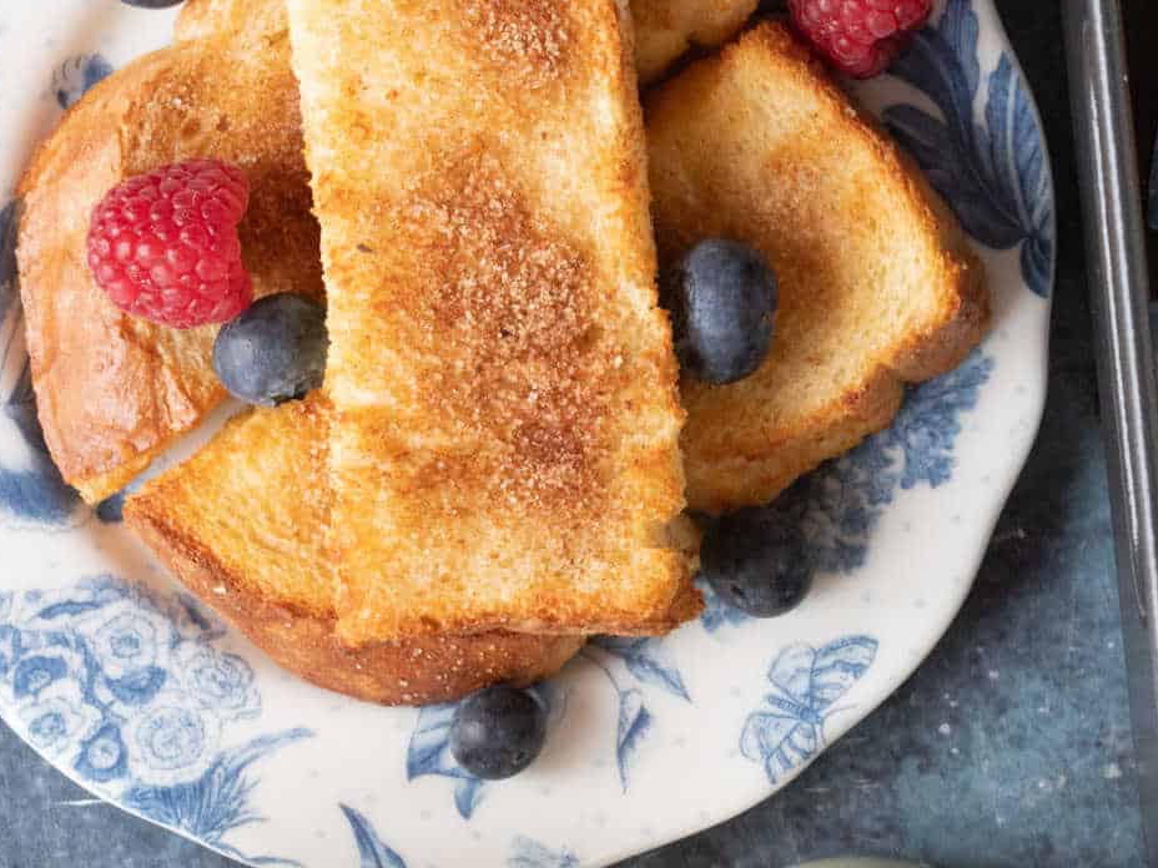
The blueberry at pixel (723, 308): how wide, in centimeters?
1.5 cm

